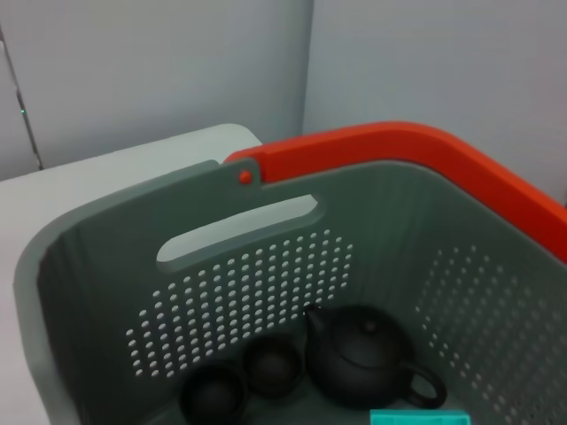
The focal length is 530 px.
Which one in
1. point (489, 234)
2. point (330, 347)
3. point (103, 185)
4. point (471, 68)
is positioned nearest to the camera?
point (489, 234)

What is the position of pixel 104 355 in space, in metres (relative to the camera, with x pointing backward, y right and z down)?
(-0.322, -0.110, 0.084)

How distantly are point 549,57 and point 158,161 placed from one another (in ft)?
1.381

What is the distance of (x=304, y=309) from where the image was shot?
42.4 centimetres

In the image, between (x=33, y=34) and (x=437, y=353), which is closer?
(x=437, y=353)

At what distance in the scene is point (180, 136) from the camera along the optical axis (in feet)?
2.218

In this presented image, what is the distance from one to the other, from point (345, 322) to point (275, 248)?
0.084 meters

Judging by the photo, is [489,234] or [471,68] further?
[471,68]

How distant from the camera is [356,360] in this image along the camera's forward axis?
38.3cm

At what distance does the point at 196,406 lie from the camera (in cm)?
38.3

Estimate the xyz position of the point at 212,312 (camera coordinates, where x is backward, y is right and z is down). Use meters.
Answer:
(-0.374, -0.054, 0.068)

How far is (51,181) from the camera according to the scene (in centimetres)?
59.4

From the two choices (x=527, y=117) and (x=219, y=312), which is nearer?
(x=219, y=312)

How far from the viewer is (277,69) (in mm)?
709

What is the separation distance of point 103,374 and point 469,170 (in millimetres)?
254

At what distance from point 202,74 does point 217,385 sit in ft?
1.324

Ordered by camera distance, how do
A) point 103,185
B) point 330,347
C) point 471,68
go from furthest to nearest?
point 103,185
point 471,68
point 330,347

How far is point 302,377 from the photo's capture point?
16.11 inches

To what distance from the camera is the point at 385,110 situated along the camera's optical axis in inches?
23.55

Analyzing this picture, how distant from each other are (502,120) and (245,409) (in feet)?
1.070

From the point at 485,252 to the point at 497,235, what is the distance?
0.016 metres

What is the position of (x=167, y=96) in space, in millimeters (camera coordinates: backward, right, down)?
(-658, -148, -146)

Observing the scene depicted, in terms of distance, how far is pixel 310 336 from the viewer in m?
0.413
